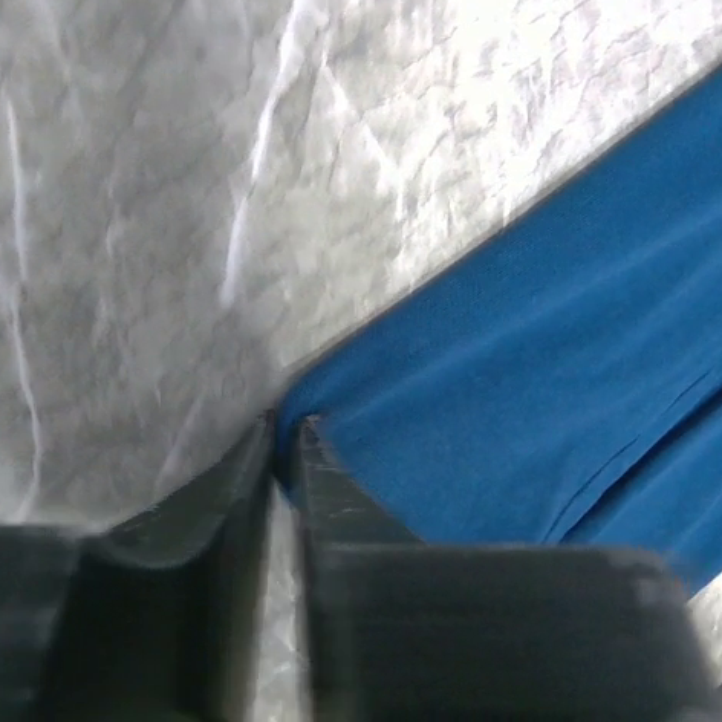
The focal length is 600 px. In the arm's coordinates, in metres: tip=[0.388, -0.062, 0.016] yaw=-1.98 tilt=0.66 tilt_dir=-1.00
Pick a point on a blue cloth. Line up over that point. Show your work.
Blue cloth: pixel (554, 370)
Going straight down, the gripper lands at: (276, 423)
Gap right in the image ≈ 0.091 m
Gap up in the image ≈ 0.002 m
Image right, in the arm's axes = (cos(yaw), sin(yaw)) = (cos(-1.98), sin(-1.98)) = (-0.398, -0.917)
Image up, in the arm's axes = (-sin(yaw), cos(yaw)) = (0.917, -0.398)
Move = gap right · image right + gap up · image up = 0.091 · (-0.398, -0.917) + 0.002 · (0.917, -0.398) = (-0.034, -0.084) m
Goal = tip + move = (0.388, -0.062) + (-0.034, -0.084) = (0.354, -0.146) m
Length of the move = √((-0.034)² + (-0.084)²) = 0.091 m
Already lined up (within 0.02 m)? 0.091 ≥ 0.02, so no
